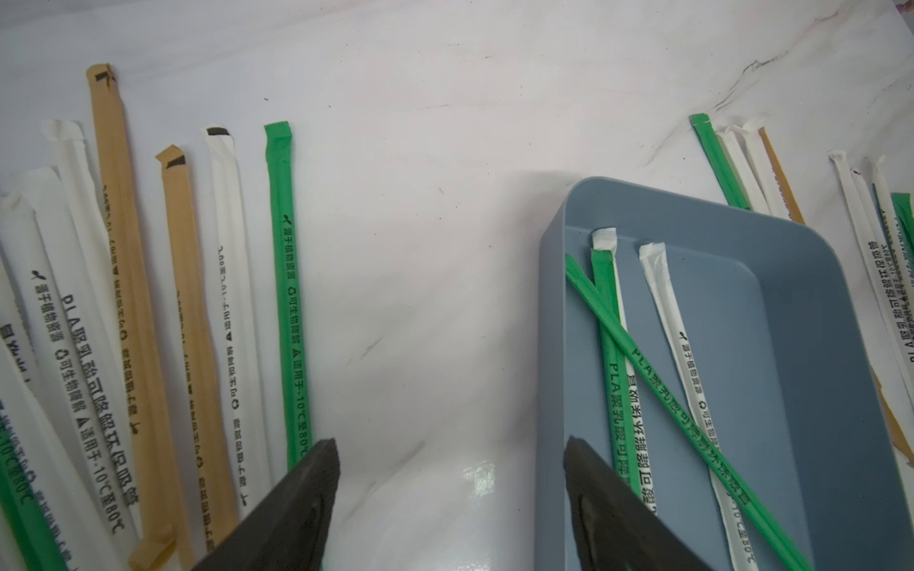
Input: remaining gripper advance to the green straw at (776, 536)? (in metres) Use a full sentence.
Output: To be level with the green straw at (776, 536), the gripper must still advance 0.027 m.
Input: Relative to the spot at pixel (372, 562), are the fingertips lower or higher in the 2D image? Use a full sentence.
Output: In the 2D image, the fingertips appear higher than the spot at pixel (372, 562).
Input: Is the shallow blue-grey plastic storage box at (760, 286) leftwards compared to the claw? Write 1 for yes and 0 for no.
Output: 0
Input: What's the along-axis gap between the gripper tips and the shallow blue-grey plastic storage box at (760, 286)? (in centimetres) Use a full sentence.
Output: The approach-axis offset between the TCP and the shallow blue-grey plastic storage box at (760, 286) is 13.6 cm.
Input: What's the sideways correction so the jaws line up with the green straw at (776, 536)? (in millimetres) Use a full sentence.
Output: Taken left-right from the claw, the green straw at (776, 536) is located 165 mm right.
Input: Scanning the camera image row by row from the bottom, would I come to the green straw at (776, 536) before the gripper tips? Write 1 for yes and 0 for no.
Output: 1.
